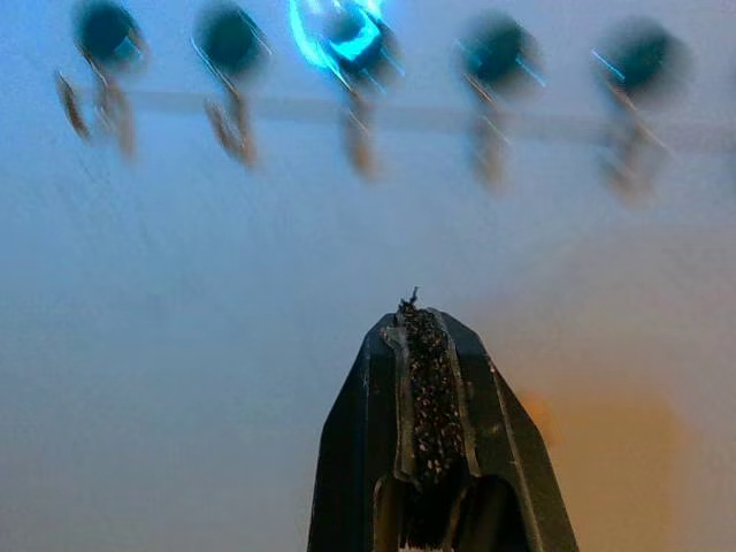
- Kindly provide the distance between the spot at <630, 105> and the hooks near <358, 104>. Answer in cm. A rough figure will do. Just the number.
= 9
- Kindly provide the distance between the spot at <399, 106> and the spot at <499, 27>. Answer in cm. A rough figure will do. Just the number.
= 4
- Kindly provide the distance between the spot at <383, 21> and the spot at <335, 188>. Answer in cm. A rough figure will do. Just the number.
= 6
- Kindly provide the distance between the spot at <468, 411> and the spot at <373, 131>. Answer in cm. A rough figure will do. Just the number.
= 11
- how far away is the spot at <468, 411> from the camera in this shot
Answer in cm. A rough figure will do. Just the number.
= 7
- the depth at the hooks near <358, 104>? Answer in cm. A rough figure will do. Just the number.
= 16
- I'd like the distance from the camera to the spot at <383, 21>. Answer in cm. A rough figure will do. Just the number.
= 16
